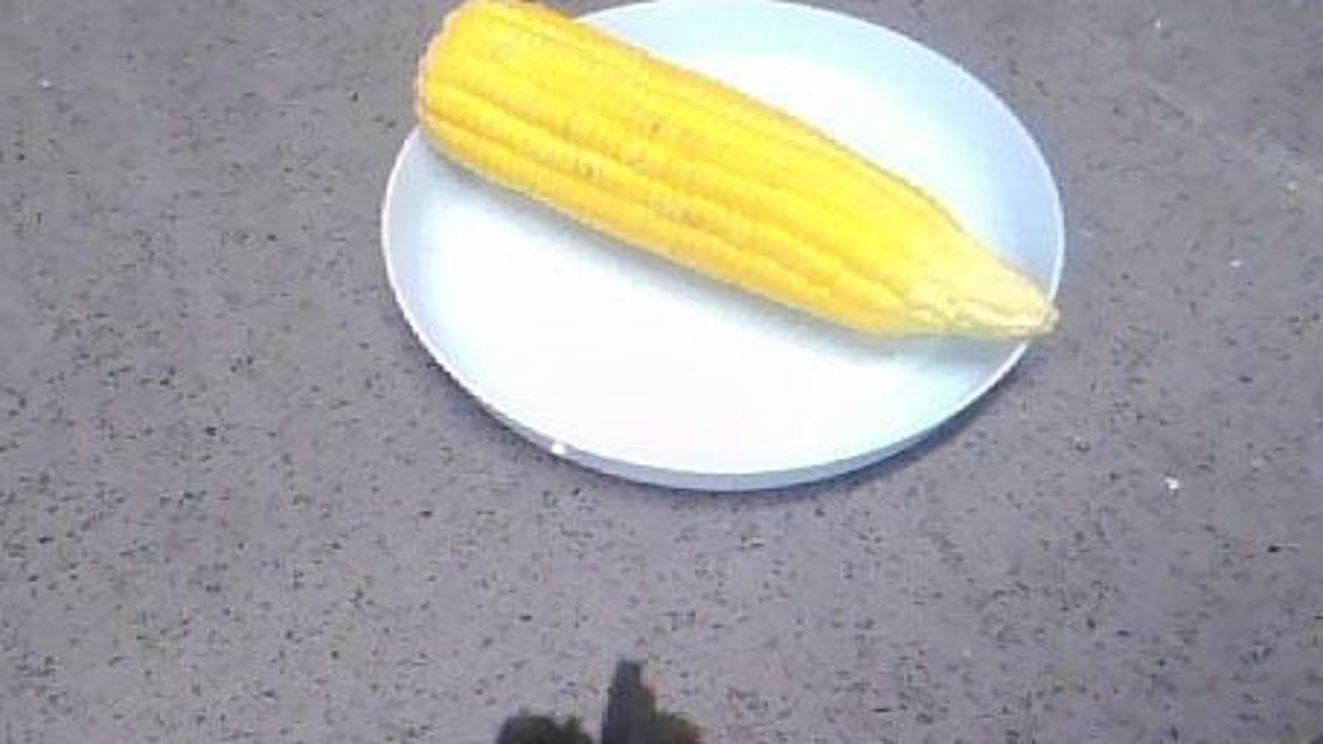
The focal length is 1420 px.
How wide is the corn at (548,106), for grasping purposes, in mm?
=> 44 mm
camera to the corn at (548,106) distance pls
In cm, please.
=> 37.1 cm
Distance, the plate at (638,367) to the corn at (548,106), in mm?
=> 72 mm
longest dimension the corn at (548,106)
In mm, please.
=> 178 mm
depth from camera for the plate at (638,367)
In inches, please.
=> 14.7 in
